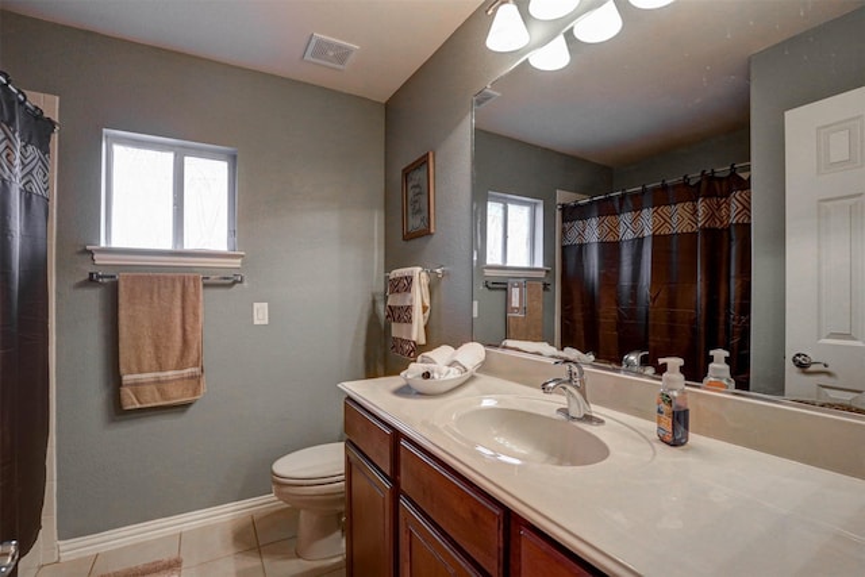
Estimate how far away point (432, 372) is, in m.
1.337
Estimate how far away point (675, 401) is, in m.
0.837
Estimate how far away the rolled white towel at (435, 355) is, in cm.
147.6
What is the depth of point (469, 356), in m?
1.470
